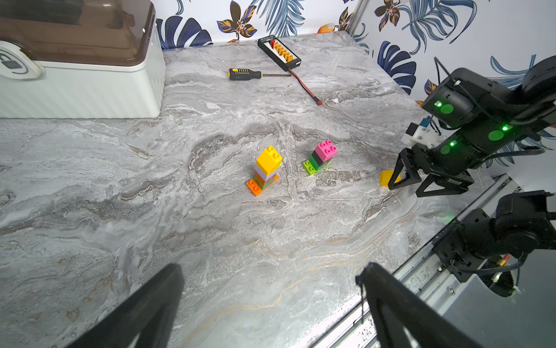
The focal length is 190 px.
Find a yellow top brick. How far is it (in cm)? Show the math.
Location: (269, 161)
Edges: (260, 168), (278, 153)
Span in the image = √((278 - 260)² + (168 - 153)²) = 23 px
Physical span ≈ 4.0 cm
Depth = focal length · physical span / span in the image = 190 · 4.0 / 23 = 33.0 cm
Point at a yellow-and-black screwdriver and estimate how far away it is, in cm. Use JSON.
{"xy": [238, 74], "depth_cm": 52.5}
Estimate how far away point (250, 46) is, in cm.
62.4
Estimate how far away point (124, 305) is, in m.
0.067
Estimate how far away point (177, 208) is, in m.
0.351
